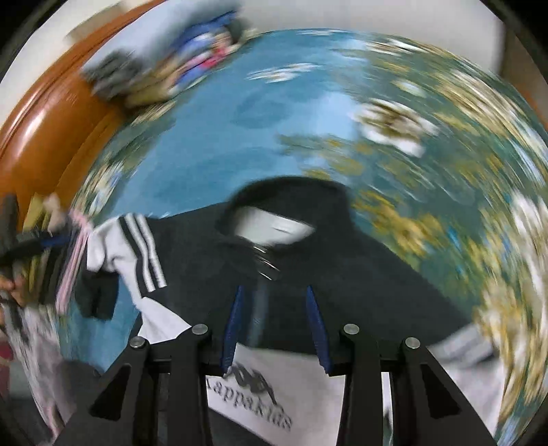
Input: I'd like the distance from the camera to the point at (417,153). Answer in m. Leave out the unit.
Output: 0.266
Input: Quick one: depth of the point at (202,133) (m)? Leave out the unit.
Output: 0.440
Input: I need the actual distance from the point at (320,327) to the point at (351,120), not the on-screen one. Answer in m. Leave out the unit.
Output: 0.375
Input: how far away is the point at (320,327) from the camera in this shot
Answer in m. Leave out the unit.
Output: 0.082
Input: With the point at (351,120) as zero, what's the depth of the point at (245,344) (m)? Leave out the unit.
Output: -0.124
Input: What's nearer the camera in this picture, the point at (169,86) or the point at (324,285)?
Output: point at (324,285)
